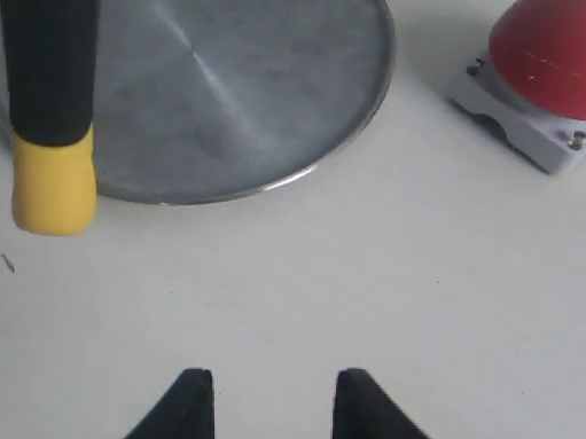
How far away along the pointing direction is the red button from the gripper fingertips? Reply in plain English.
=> About 0.204 m.
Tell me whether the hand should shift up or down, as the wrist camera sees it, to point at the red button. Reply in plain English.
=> Direction: up.
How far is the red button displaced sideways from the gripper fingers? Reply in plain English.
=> Approximately 0.151 m right.
